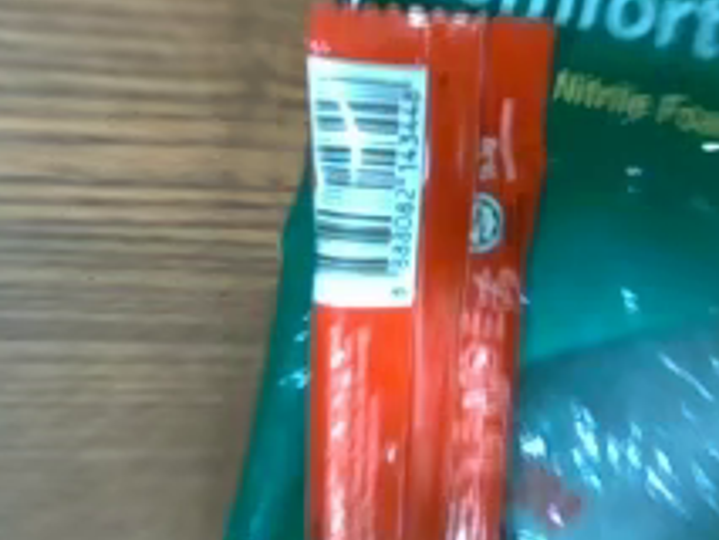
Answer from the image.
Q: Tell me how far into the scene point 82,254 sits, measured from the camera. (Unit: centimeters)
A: 15.9
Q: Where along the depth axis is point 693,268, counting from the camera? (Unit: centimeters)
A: 15.5
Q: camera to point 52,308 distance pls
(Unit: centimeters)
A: 16.0
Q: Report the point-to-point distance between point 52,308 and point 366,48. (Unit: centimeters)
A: 5.8
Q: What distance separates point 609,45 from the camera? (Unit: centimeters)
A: 15.0
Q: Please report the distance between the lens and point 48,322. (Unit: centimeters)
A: 16.0
